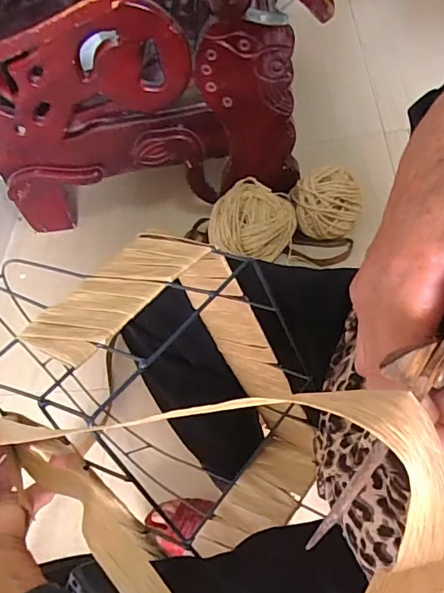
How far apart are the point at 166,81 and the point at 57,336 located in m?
0.653

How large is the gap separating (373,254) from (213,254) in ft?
0.783

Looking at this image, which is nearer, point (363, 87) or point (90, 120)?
point (90, 120)

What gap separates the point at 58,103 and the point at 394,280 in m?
0.882

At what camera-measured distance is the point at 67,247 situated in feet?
4.091

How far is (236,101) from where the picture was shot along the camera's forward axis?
0.898 m

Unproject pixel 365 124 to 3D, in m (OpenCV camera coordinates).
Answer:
(0.487, -0.582, 1.656)

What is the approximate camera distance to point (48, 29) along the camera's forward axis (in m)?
0.709

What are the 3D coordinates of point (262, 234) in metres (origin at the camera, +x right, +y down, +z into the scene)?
(0.080, -0.121, 0.945)

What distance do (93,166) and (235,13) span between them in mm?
441

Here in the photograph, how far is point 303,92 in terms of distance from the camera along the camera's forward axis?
60.37 inches

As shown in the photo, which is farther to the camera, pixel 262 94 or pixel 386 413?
pixel 262 94

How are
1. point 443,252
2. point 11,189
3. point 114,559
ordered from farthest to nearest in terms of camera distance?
1. point 11,189
2. point 114,559
3. point 443,252

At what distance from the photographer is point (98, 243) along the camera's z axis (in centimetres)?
127.2

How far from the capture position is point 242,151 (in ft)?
3.252

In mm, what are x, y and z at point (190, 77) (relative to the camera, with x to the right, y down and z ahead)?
(-56, -394, 878)

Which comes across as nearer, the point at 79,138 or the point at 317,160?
the point at 79,138

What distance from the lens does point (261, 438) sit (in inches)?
25.03

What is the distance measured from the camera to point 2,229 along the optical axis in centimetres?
118.1

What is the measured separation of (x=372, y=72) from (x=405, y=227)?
5.494 feet

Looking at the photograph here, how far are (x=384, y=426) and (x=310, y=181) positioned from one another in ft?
2.922

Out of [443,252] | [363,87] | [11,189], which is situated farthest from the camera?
[363,87]

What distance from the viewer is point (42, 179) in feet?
3.488
